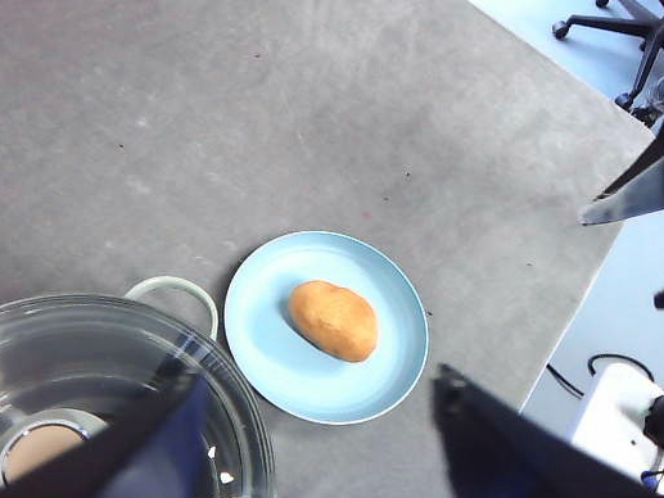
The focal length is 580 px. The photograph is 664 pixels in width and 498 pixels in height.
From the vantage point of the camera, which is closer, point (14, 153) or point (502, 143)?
point (14, 153)

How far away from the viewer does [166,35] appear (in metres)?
0.722

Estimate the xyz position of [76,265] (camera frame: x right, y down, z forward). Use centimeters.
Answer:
(-23.8, 1.5, 53.9)

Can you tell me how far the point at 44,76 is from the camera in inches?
25.21

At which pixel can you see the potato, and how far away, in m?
(333,320), 0.520 m

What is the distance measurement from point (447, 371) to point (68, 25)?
0.582 metres

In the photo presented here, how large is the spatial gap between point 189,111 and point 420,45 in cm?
35.4

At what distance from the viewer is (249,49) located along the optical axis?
2.446 ft

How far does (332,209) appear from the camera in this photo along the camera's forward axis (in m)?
0.647

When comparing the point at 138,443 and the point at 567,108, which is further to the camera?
the point at 567,108

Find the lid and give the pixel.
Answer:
(66,410)

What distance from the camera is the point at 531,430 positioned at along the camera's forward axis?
0.324 feet

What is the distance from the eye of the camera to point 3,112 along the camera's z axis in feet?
1.978

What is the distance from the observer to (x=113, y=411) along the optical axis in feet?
1.318

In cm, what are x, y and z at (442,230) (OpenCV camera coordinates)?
(12.6, -2.1, 67.0)

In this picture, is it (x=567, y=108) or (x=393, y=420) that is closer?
(x=393, y=420)

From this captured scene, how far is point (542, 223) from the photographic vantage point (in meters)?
0.711

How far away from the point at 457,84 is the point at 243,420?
0.593m

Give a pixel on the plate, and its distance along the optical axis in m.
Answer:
[272, 357], 0.538 m

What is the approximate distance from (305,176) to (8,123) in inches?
12.24
